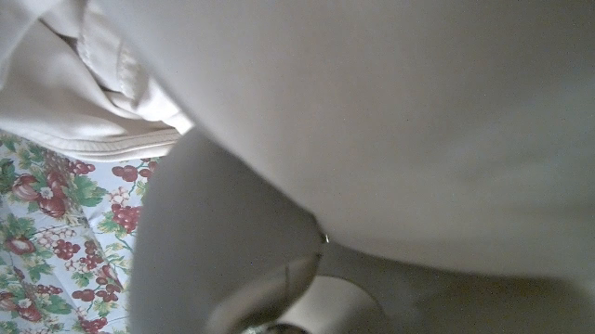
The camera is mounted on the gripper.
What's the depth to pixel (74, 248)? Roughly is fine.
approximately 0.53 m
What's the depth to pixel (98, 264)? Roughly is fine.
approximately 0.55 m
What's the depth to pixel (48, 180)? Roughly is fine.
approximately 0.47 m
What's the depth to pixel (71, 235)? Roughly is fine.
approximately 0.51 m
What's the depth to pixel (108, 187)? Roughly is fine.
approximately 0.51 m
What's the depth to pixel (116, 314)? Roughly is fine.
approximately 0.61 m
